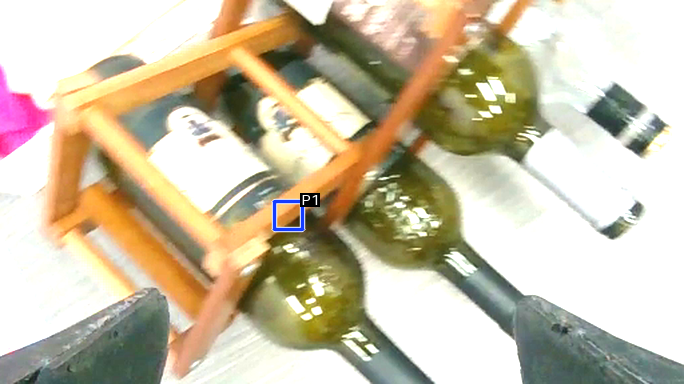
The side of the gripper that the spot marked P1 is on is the left.
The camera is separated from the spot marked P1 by 11.7 inches.
